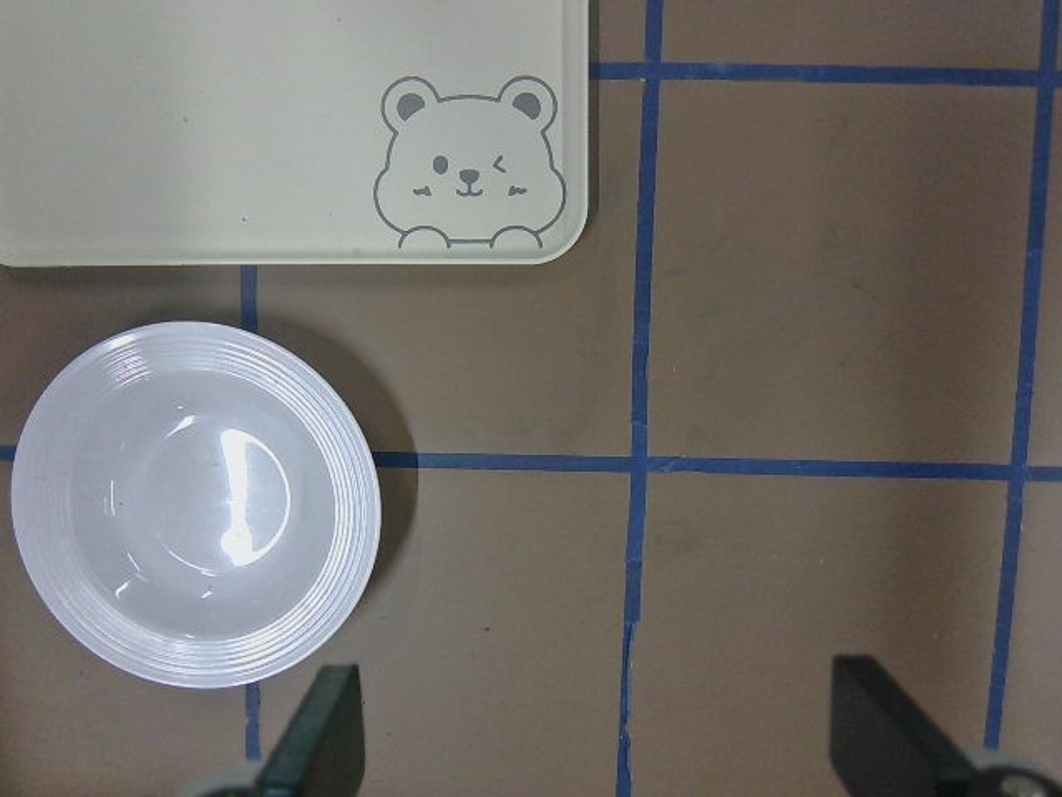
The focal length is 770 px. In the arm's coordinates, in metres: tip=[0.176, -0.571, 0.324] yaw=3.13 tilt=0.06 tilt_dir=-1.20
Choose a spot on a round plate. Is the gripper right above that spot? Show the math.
Round plate: at (196, 490)
Where the gripper would land: (567, 470)
Offset right in the picture ≈ -0.235 m
Offset up in the picture ≈ -0.009 m
Picture right, in the arm's axes = (cos(yaw), sin(yaw)) = (cos(3.13), sin(3.13)) = (-1.000, 0.012)
Picture up, in the arm's axes = (-sin(yaw), cos(yaw)) = (-0.012, -1.000)
Move = offset right × picture right + offset up × picture up = -0.235 × (-1.000, 0.012) + (-0.009) × (-0.012, -1.000) = (0.235, 0.006) m
Goal = tip + move = (0.176, -0.571) + (0.235, 0.006) = (0.411, -0.565) m
Distance to move = √(0.235² + 0.006²) = 0.235 m
Lined up (within 0.02 m)? 0.235 ≥ 0.02, so no
